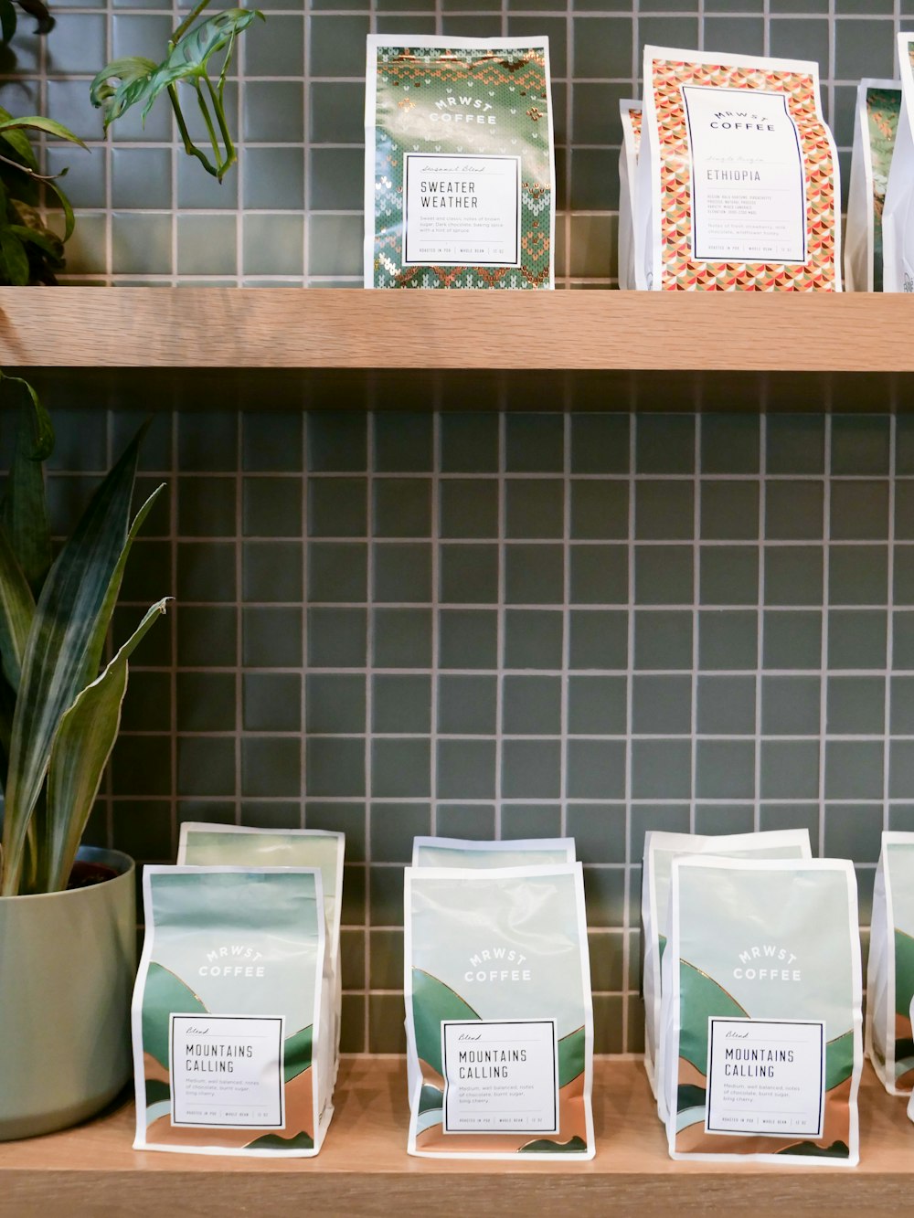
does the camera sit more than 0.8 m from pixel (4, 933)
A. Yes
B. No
A
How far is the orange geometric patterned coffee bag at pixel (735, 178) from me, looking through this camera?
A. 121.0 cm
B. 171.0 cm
A
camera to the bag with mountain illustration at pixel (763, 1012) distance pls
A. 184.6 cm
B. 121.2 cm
B
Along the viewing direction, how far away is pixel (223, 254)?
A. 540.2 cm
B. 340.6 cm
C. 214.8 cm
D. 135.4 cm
D
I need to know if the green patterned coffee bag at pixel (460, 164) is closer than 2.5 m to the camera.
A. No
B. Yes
B
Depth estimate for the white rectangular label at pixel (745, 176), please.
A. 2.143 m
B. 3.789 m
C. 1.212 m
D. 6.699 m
C
